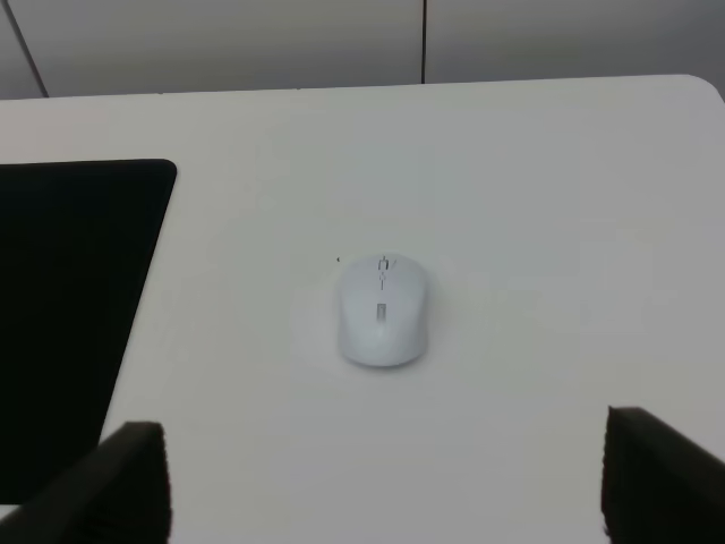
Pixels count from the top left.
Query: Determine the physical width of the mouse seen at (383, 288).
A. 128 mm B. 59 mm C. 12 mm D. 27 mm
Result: B.
